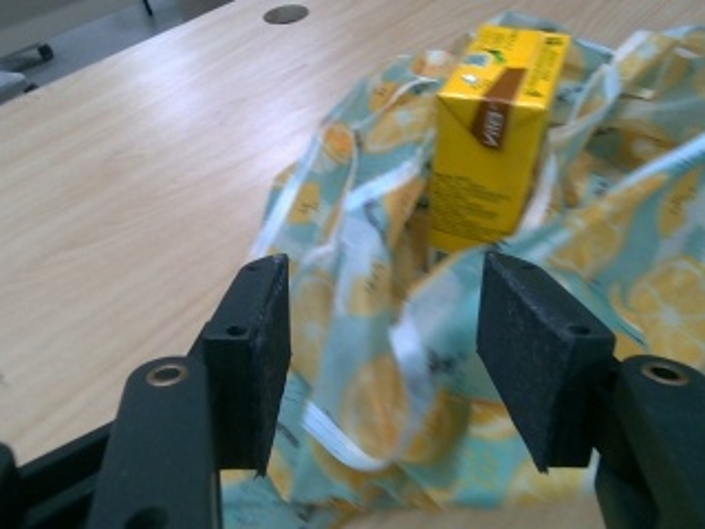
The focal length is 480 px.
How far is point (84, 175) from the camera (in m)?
0.35
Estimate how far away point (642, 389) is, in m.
0.06
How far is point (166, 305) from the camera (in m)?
0.27
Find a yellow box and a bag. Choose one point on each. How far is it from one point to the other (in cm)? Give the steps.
Yellow box: pixel (496, 93), depth ≈ 17.6 cm
Bag: pixel (651, 221), depth ≈ 18.7 cm
Gap in the image plane ≈ 7.9 cm
Depth gap = 18.7 - 17.6 = 1.1 cm
Straight-line distance = √(gap in the image plane² + depth gap²) = √(7.9² + 1.1²) = 8.0 cm
